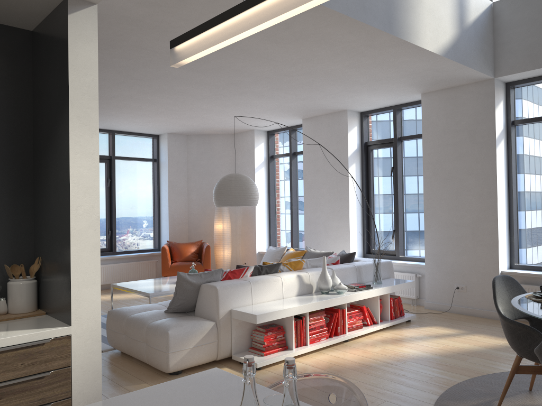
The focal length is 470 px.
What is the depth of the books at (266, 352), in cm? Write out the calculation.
Opposite edges: (248, 351), (287, 349)
Real size: about 36.4 cm
Apparent size = sqrt((287 - 248)^2 + (351 - 349)^2) = 39 px
Distance from the camera = focal length * real size / apparent size = 470 * 36.4 / 39 = 438.7 cm
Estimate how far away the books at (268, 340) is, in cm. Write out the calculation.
Opposite edges: (252, 340), (285, 339)
Real size: about 31.0 cm
Apparent size = sqrt((285 - 252)^2 + (340 - 339)^2) = 33 px
Distance from the camera = focal length * real size / apparent size = 470 * 31.0 / 33 = 441.5 cm
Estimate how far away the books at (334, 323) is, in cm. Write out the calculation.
Opposite edges: (329, 307), (332, 337)
Real size: about 31.7 cm
Apparent size = sqrt((332 - 329)^2 + (337 - 307)^2) = 30 px
Distance from the camera = focal length * real size / apparent size = 470 * 31.7 / 30 = 496.6 cm
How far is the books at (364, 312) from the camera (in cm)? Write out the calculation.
Opposite edges: (353, 303), (369, 326)
Real size: about 31.4 cm
Apparent size = sqrt((369 - 353)^2 + (326 - 303)^2) = 28 px
Distance from the camera = focal length * real size / apparent size = 470 * 31.4 / 28 = 527.1 cm
